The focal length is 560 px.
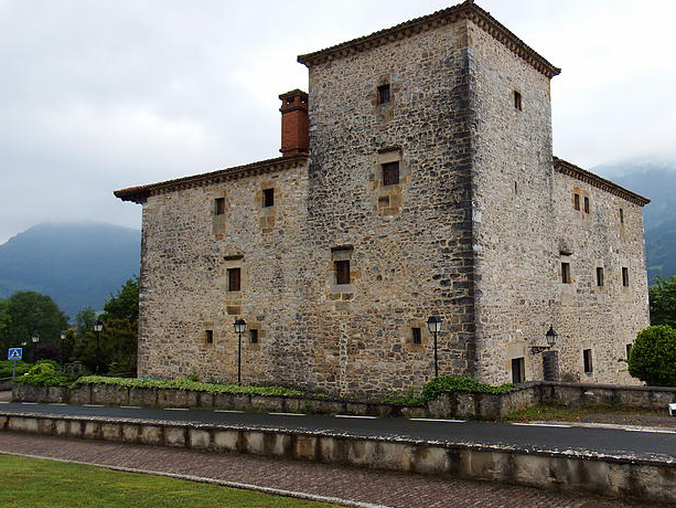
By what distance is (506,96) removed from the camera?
1886cm

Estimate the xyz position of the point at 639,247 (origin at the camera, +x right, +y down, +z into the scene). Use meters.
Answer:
(15.79, -0.32, 28.52)

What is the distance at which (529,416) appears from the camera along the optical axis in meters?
15.1

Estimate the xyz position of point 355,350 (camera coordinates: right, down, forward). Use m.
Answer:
(0.61, 3.21, 19.00)

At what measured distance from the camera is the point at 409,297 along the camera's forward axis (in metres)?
17.8

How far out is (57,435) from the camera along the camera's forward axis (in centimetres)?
1628

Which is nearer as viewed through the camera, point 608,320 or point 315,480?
point 315,480

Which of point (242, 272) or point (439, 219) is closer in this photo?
point (439, 219)

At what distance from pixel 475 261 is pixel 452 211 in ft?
5.54

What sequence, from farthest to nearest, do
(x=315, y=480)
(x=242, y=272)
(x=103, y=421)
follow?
(x=242, y=272)
(x=103, y=421)
(x=315, y=480)

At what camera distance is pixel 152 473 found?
1124 cm

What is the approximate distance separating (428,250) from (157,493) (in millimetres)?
10604

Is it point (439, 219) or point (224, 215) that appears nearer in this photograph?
point (439, 219)

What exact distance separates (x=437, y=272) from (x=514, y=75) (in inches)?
314

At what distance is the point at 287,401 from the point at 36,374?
14.0 metres

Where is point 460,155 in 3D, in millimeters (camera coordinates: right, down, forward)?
(3750, -3030, 16891)

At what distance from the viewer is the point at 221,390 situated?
20277 mm

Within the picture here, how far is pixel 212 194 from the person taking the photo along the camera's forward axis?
24.3 m

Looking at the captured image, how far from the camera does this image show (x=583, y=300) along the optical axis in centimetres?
2278

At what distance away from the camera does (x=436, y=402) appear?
15.7 meters

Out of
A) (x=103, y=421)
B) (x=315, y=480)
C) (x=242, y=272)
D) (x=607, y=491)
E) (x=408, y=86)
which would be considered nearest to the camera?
(x=607, y=491)

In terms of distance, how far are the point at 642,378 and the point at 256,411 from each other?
12.8 metres

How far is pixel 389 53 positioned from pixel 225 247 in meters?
10.4
